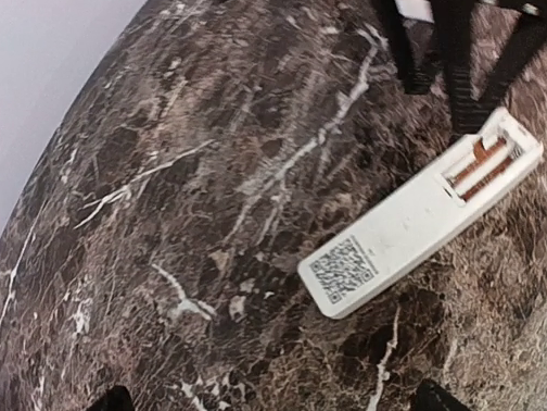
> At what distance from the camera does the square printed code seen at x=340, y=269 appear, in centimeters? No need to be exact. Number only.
19
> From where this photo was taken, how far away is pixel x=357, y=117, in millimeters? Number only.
239
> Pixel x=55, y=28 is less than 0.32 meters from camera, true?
no
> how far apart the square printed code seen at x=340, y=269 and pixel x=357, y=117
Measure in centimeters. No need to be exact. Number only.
11
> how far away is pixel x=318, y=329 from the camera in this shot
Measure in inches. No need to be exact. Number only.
8
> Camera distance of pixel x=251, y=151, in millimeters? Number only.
268
